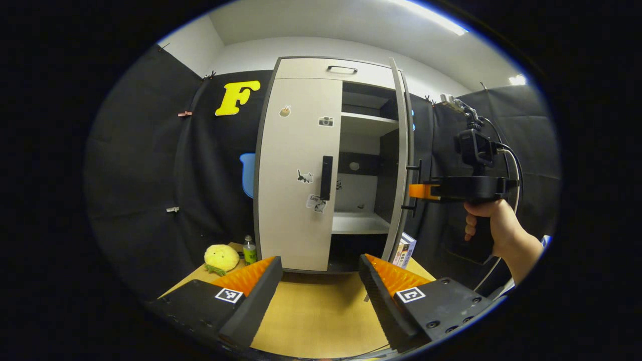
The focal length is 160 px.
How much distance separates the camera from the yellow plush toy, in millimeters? ~581 mm.
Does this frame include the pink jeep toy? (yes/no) No.
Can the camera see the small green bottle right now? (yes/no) Yes.
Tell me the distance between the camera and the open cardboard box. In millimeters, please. This photo doesn't show any open cardboard box.
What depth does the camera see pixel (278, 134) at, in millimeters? ~480 mm.
